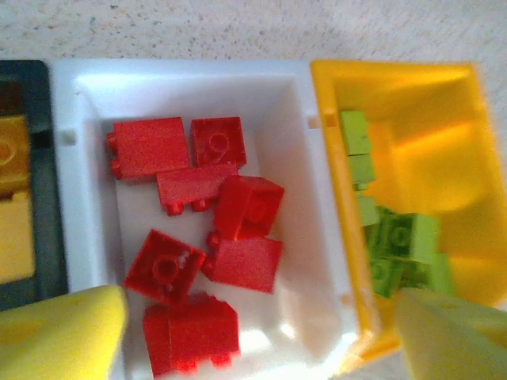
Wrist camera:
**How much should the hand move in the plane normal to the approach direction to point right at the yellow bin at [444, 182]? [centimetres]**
13.3 centimetres right, then 2.2 centimetres down

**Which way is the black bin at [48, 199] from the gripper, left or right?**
Left

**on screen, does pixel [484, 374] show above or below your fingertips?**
Below

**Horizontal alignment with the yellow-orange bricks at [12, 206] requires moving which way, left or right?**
Left

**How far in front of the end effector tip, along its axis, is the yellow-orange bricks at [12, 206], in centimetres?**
6.3 centimetres

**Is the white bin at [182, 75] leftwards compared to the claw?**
Yes

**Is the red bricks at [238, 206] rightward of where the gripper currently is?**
No

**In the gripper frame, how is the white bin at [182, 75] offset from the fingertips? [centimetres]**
3.6 centimetres left, then 5.5 centimetres up, then 8.3 centimetres forward

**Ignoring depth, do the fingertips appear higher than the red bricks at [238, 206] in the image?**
No

